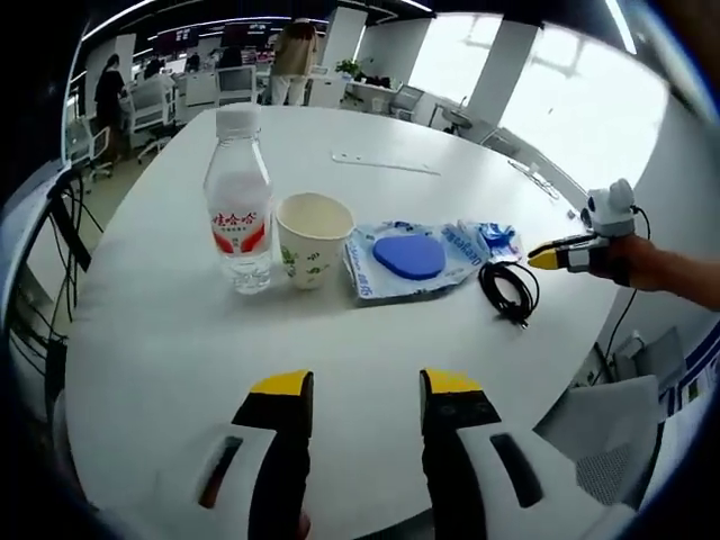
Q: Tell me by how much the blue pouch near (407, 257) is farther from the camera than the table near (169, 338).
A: 6in behind.
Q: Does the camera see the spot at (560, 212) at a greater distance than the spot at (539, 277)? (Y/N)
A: Y
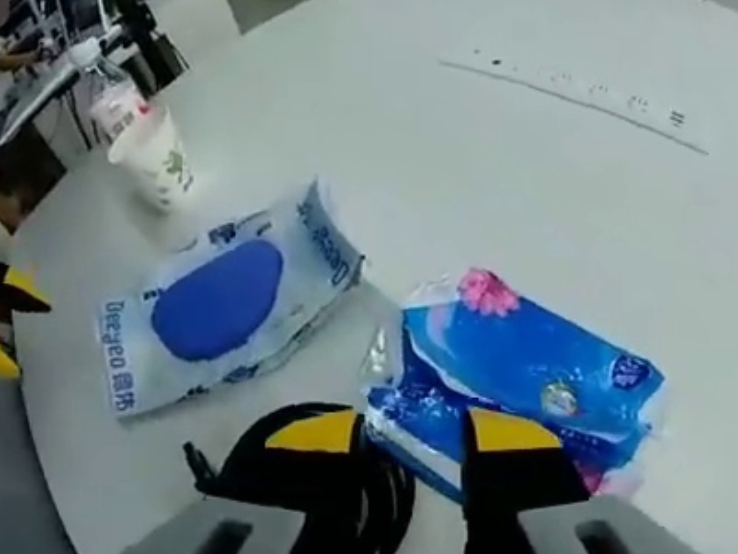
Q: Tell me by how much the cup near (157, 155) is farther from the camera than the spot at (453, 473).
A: 5in behind.
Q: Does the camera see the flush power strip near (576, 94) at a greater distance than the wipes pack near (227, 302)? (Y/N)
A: Y
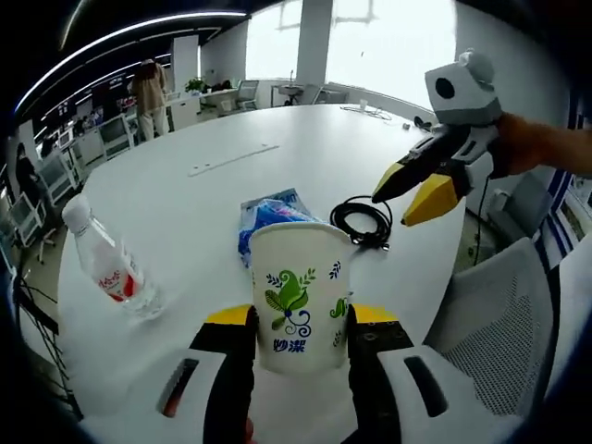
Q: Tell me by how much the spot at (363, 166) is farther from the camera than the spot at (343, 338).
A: 17in behind.
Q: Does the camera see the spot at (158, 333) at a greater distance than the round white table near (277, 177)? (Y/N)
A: N
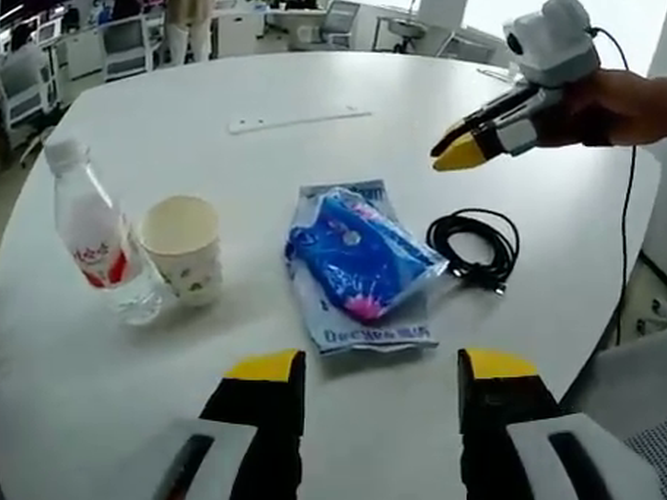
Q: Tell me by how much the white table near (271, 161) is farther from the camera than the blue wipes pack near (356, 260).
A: 6in behind.
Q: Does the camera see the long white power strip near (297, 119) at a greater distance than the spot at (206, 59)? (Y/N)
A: N
